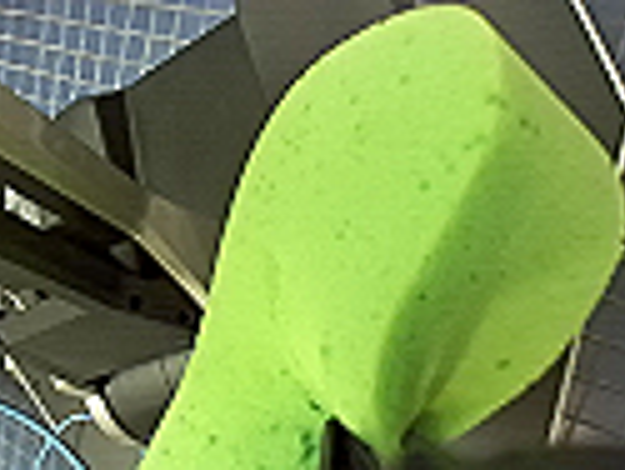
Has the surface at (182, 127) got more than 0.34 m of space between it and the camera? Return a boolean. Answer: True
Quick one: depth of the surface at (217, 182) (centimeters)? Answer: 42.4 cm.
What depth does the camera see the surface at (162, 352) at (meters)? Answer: 0.281 m.
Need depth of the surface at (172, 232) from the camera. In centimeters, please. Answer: 25.9 cm.
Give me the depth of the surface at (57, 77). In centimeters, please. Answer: 84.0 cm.
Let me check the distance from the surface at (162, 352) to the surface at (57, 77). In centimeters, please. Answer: 79.7 cm.
